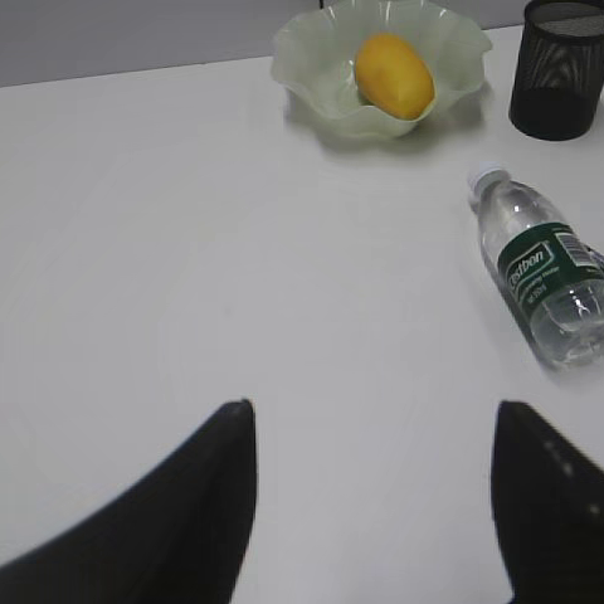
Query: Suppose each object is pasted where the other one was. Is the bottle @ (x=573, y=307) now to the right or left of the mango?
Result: Left
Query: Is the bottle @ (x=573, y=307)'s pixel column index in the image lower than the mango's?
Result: No
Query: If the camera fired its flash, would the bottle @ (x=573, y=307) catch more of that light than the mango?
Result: Yes
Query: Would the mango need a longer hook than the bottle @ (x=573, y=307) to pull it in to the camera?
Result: Yes
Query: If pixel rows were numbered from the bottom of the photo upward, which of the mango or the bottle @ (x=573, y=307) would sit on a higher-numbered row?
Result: The mango
